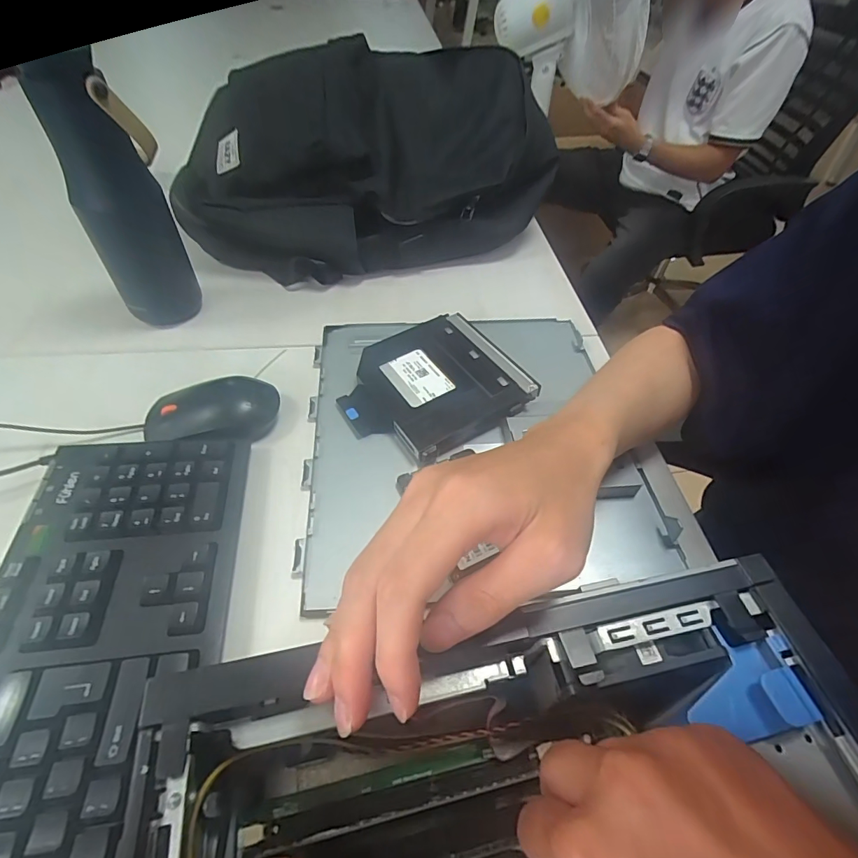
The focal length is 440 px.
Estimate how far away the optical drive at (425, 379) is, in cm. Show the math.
Endpoints: (351, 431), (501, 349)
True span ≈ 15.4 cm
Span in the image = √((501 − 351)² + (431 − 349)²) = 171 px
Distance from the camera = focal length × true span / span in the image = 440 × 15.4 / 171 = 39.6 cm
